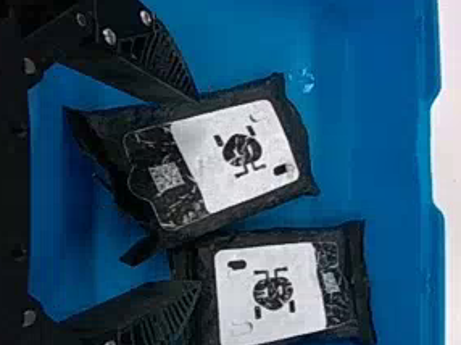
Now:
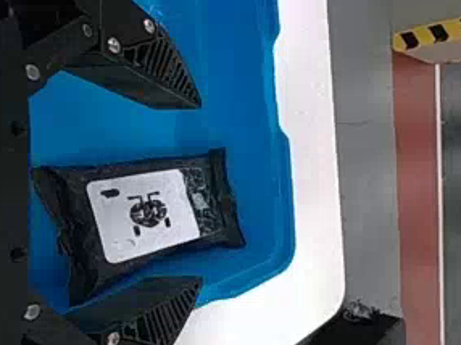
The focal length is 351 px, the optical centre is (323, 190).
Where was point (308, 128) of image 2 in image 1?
[459, 202]
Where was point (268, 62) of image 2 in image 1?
[423, 126]
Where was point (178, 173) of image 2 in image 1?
[310, 247]
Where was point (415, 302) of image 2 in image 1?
out of view
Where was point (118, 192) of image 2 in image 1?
[245, 264]
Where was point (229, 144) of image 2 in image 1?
[370, 216]
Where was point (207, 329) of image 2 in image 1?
out of view
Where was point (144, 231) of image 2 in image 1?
[265, 314]
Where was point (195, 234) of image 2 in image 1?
[322, 324]
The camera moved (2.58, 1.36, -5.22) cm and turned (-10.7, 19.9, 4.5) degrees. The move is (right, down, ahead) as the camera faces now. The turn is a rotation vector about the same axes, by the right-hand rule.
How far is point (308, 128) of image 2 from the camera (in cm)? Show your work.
Match in image 1: (459, 202)
Lens distortion: small
Corrected for the turn = (459, 202) rotated by (10.7, -19.9, -4.5) degrees = (329, 131)
Parallax in x = 329 − 308 = 21 px
Pixels from centre = 329 − 323 = 6 px
Depth = (focal length × move right − pixels from centre × move ahead) / parallax = (351 × 2.58 − 6 × (-5.22)) / 21 = (905.58 − (-31.32)) / 21 = 936.9 / 21 = 44.6 cm
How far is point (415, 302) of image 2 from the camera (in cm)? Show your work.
Match in image 1: out of view, so can't triangulate
Depth ≈ 292.3 cm
